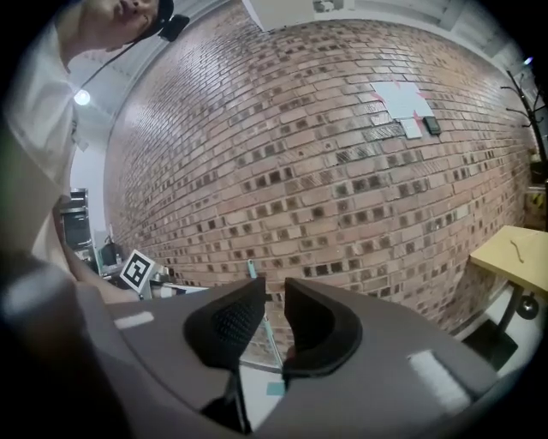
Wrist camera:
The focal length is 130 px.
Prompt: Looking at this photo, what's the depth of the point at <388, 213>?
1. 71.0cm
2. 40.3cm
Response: 2.

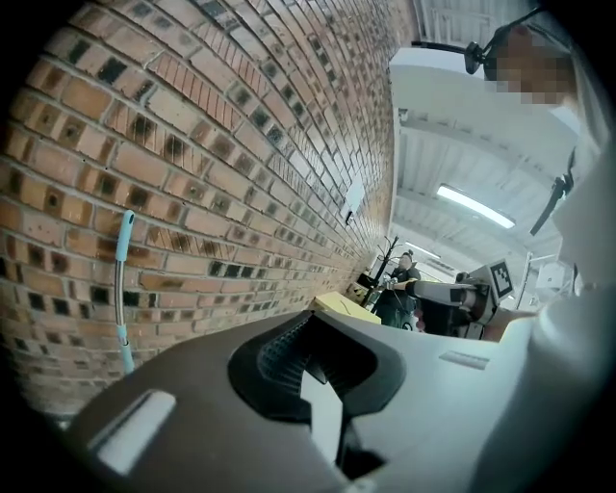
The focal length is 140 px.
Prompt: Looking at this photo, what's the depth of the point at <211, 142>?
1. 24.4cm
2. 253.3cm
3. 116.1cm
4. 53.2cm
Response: 1.

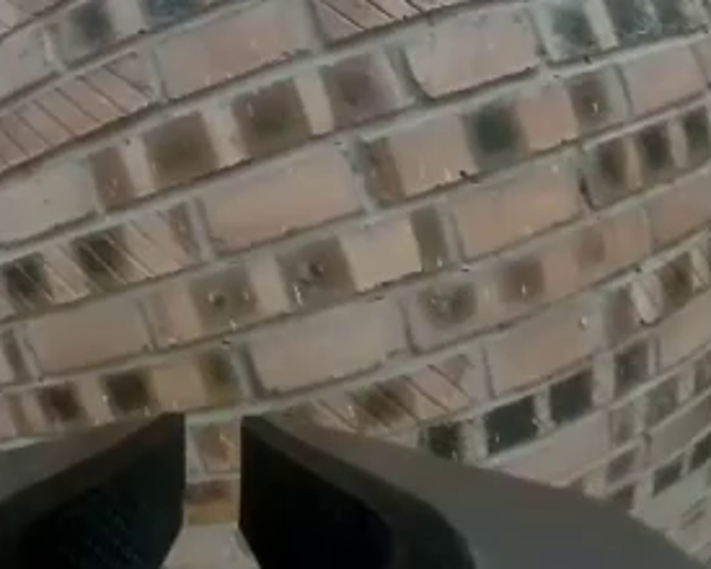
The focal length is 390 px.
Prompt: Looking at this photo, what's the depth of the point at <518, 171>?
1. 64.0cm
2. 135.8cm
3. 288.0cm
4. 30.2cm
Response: 4.

